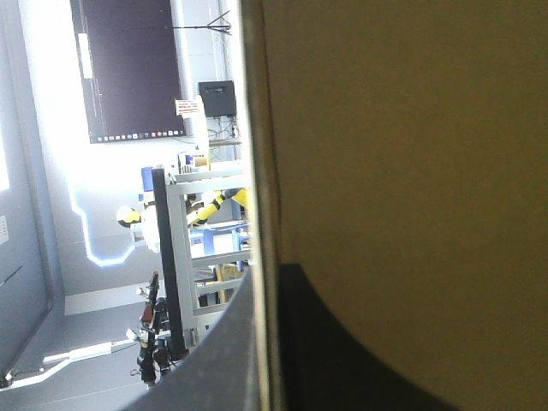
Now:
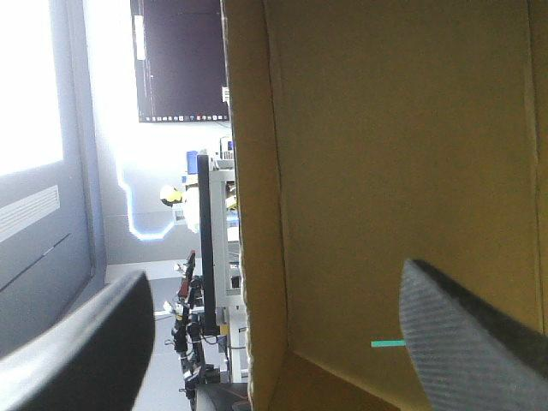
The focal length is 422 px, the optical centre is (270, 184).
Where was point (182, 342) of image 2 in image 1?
[149, 371]
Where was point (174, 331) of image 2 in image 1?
[139, 360]
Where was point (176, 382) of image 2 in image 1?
out of view
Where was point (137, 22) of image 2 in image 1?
[81, 41]
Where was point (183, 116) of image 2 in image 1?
[137, 133]
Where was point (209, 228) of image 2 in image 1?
[170, 246]
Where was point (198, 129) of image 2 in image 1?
[153, 146]
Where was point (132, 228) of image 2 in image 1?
[90, 254]
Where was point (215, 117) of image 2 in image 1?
[171, 133]
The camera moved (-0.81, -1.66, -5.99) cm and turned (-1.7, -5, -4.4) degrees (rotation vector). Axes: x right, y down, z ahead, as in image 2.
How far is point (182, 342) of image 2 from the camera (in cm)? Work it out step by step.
In image 1: (149, 371)
Lens distortion: small
Without the rotation = (149, 371) rotated by (1.7, 5, 4.4) degrees = (176, 344)
Shift in x = 176 − 182 = -6 px, too small to triangulate
Estimated depth ≈ 207.0 cm
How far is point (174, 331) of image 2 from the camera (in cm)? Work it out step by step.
In image 1: (139, 360)
Lens distortion: small
Without the rotation = (139, 360) rotated by (1.7, 5, 4.4) degrees = (168, 333)
Shift in x = 168 − 174 = -6 px, too small to triangulate
Estimated depth ≈ 206.9 cm
